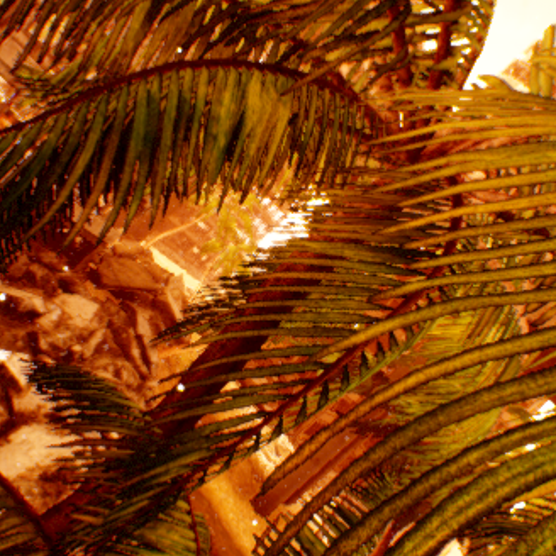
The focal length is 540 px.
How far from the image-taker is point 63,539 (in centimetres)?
201

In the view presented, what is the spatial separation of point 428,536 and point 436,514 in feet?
0.15

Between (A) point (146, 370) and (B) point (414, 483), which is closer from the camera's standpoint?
(B) point (414, 483)

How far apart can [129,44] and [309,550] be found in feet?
12.3

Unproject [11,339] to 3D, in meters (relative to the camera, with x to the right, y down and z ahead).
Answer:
(-8.76, 2.04, 17.55)

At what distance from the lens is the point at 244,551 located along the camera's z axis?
86.3 feet

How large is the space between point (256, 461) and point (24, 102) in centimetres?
3152

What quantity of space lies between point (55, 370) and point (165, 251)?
2382 inches

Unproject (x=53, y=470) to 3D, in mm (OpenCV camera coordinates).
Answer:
(-5275, 4511, 12586)

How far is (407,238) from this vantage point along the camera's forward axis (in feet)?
7.68

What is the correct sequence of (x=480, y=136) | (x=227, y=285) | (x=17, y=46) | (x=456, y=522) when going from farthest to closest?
(x=17, y=46) → (x=227, y=285) → (x=480, y=136) → (x=456, y=522)

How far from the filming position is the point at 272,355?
2108 mm

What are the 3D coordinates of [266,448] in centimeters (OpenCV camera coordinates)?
(-83, 1190, 3783)

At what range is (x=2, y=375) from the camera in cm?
1384

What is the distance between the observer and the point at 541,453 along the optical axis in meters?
1.09

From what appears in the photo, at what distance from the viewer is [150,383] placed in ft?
70.5

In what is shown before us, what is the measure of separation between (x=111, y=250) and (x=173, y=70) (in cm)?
3135

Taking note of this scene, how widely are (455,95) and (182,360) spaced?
2952 centimetres

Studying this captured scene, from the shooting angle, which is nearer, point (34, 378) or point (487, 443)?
point (487, 443)

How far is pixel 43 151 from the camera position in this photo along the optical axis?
206 cm

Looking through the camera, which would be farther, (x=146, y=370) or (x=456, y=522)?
(x=146, y=370)

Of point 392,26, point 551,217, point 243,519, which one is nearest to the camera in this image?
point 551,217

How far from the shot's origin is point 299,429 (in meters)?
45.6
